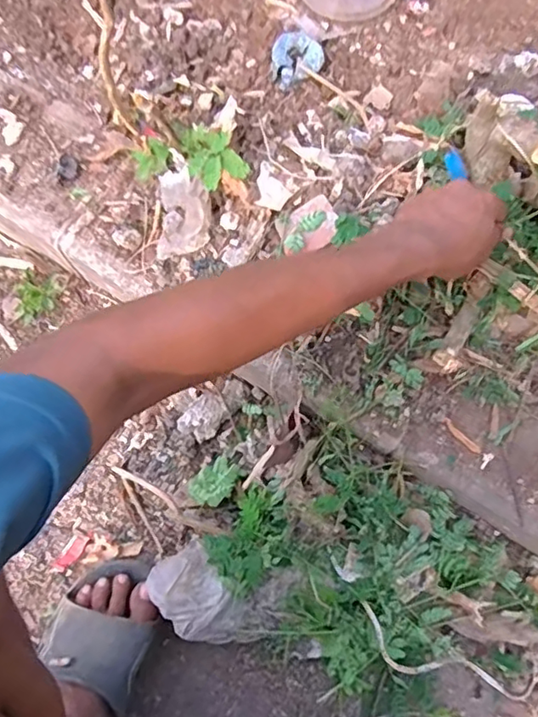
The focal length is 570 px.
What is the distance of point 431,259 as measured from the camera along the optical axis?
0.41 metres

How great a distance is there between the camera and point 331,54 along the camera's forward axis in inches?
26.54

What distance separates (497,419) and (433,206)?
0.702 feet

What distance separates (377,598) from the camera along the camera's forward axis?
0.56 meters

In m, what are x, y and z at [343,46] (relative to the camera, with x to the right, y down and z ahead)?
(0.087, -0.364, 0.683)

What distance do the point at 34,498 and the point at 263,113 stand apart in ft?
1.72

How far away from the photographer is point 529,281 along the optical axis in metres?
0.53

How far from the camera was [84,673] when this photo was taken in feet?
1.76

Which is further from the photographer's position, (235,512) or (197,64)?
(197,64)

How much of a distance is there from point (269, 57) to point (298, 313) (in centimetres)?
44.4

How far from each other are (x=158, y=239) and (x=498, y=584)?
501 mm

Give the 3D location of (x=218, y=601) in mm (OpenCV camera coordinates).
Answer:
(-51, 241, 564)

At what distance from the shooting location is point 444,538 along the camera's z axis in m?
0.58

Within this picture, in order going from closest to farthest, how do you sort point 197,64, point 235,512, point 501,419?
point 501,419, point 235,512, point 197,64

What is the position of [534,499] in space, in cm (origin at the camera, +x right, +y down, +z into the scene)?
(24.4, 13.0, 52.7)

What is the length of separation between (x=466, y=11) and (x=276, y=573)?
0.68 m

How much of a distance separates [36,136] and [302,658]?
63.8cm

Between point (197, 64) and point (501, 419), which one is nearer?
point (501, 419)

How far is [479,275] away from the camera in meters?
0.55

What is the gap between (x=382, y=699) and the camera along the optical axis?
0.56m

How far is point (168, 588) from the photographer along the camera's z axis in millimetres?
566

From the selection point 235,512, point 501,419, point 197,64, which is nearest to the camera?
point 501,419

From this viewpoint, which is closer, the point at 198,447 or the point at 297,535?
the point at 297,535
